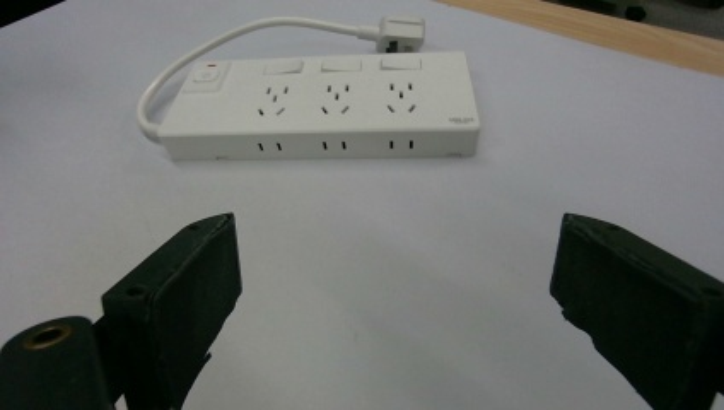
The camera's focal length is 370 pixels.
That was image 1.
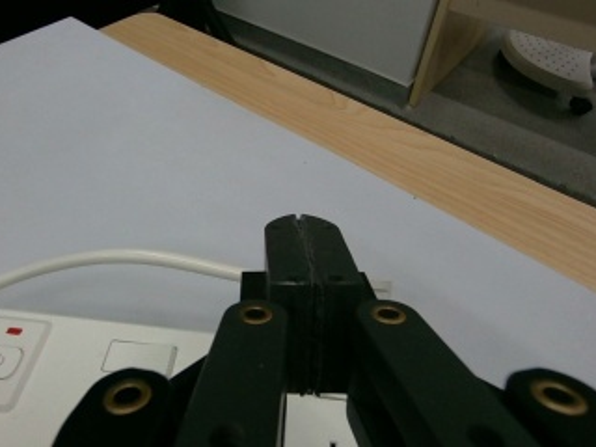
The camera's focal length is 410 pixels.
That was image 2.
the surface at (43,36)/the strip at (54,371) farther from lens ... surface at (43,36)
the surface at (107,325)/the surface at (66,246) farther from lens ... surface at (66,246)
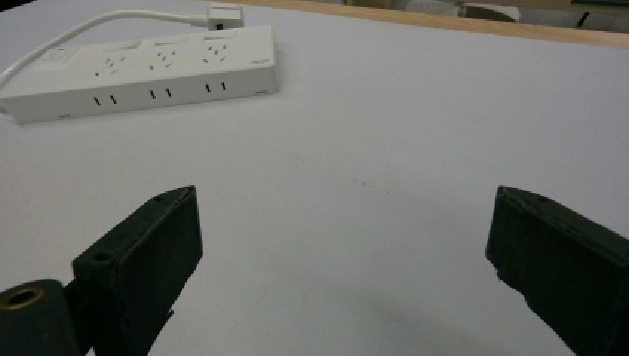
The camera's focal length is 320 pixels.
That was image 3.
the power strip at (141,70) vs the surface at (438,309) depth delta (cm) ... 12
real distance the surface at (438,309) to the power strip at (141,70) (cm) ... 27
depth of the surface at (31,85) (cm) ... 25
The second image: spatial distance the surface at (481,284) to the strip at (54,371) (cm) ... 22
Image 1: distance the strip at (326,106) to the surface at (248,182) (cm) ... 7
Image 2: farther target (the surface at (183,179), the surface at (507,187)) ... surface at (507,187)
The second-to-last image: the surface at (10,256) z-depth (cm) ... 22
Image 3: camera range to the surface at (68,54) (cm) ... 29
